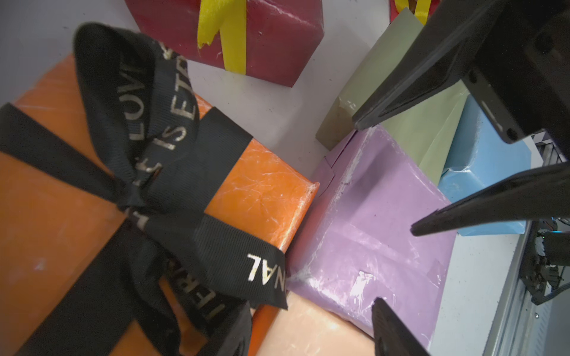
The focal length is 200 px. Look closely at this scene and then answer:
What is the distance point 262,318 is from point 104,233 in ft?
0.31

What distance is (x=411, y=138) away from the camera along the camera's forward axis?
211 millimetres

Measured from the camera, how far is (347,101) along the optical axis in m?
0.19

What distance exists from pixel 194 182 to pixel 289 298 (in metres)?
0.09

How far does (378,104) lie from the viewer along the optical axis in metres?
0.11

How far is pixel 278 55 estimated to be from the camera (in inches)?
7.09

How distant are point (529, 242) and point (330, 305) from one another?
0.51 metres

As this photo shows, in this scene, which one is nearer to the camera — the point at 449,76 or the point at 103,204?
the point at 103,204

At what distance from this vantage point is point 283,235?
0.383 feet

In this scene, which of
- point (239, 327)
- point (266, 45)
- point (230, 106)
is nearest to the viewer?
point (239, 327)

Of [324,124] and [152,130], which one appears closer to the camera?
[152,130]

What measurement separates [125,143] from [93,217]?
33mm

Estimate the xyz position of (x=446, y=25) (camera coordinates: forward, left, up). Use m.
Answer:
(0.086, -0.064, 0.065)

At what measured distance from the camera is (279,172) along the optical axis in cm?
12.2

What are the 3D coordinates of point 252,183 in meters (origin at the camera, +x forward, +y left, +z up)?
(0.114, 0.025, 0.001)

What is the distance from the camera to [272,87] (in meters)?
0.22

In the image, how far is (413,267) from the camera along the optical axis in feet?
0.54

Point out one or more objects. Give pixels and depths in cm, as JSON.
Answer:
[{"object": "dark red box", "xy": [278, 40], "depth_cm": 16.5}, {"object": "yellow ribbon", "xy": [229, 40], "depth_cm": 16.5}, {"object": "black bow", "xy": [147, 172], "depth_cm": 8.8}]
